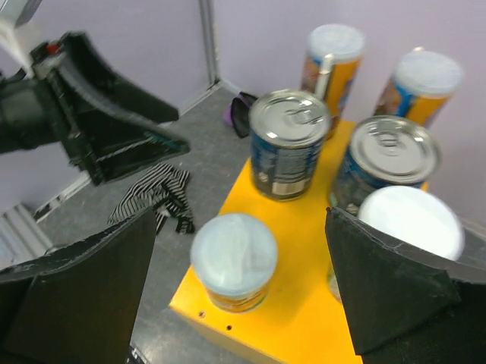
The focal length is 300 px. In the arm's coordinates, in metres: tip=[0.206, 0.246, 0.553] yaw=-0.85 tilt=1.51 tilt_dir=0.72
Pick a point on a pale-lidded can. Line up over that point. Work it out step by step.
Pale-lidded can: at (338, 43)
Going straight down, the gripper lands at: (243, 284)
Error right in the picture ≈ 0.108 m
Error up in the picture ≈ 0.244 m
Picture right, in the arm's axes = (cos(yaw), sin(yaw)) = (cos(-0.85), sin(-0.85)) = (0.660, -0.751)
Picture up, in the arm's axes = (-sin(yaw), cos(yaw)) = (0.751, 0.660)
Move = error right × picture right + error up × picture up = 0.108 × (0.660, -0.751) + 0.244 × (0.751, 0.660) = (0.255, 0.080) m
New position = tip + move = (0.206, 0.246) + (0.255, 0.080) = (0.461, 0.326) m
Length of the move = √(0.255² + 0.080²) = 0.267 m
Lined up before the move (within 0.02 m)? 0.267 ≥ 0.02, so no
